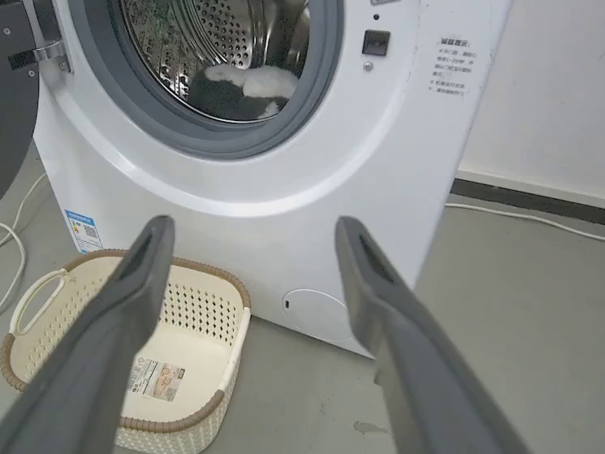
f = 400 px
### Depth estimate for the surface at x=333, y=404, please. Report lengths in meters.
Roughly 0.616 m from the viewpoint.

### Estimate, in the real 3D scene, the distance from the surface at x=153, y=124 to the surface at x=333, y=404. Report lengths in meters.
About 0.482 m, straight-line.

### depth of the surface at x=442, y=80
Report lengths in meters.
Maybe 0.357 m.

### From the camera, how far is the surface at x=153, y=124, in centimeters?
Its depth is about 51.5 cm.

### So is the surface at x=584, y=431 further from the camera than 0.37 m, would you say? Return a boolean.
True

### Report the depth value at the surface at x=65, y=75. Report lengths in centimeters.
Roughly 50.6 cm from the viewpoint.

